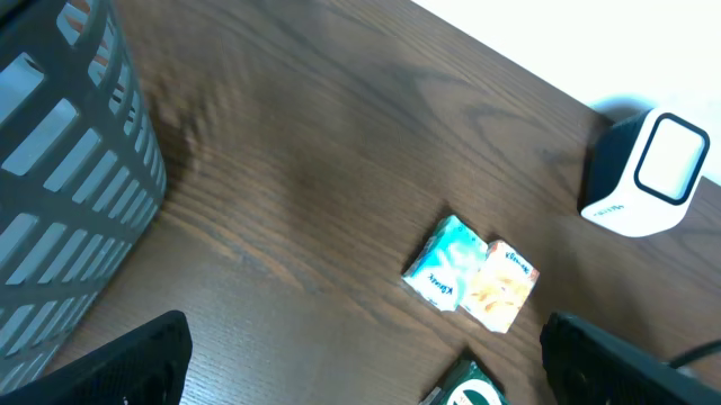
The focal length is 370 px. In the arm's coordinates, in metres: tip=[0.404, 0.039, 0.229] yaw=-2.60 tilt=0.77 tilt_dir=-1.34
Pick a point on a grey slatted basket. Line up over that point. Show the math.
Grey slatted basket: pixel (81, 167)
Spot straight below the gripper: (282, 311)
Offset right in the image ≈ -0.116 m
Offset up in the image ≈ 0.072 m
Image right, in the arm's axes = (cos(yaw), sin(yaw)) = (cos(-2.60), sin(-2.60)) = (-0.857, -0.516)
Image up, in the arm's axes = (-sin(yaw), cos(yaw)) = (0.516, -0.857)
Move = offset right × image right + offset up × image up = -0.116 × (-0.857, -0.516) + 0.072 × (0.516, -0.857) = (0.137, -0.002) m
Goal = tip + move = (0.404, 0.039) + (0.137, -0.002) = (0.541, 0.037) m
Length of the move = √(0.137² + (-0.002)²) = 0.137 m
Lined up before the move (within 0.02 m)? 0.137 ≥ 0.02, so no
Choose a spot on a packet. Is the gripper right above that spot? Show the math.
Packet: pixel (452, 258)
Spot straight below the gripper: (282, 311)
Offset right in the image ≈ 0.145 m
Offset up in the image ≈ 0.048 m
Image right, in the arm's axes = (cos(yaw), sin(yaw)) = (cos(-2.60), sin(-2.60)) = (-0.857, -0.516)
Image up, in the arm's axes = (-sin(yaw), cos(yaw)) = (0.516, -0.857)
Move = offset right × image right + offset up × image up = 0.145 × (-0.857, -0.516) + 0.048 × (0.516, -0.857) = (-0.099, -0.116) m
Goal = tip + move = (0.404, 0.039) + (-0.099, -0.116) = (0.305, -0.077) m
Length of the move = √((-0.099)² + (-0.116)²) = 0.153 m
Lined up (within 0.02 m)? 0.153 ≥ 0.02, so no
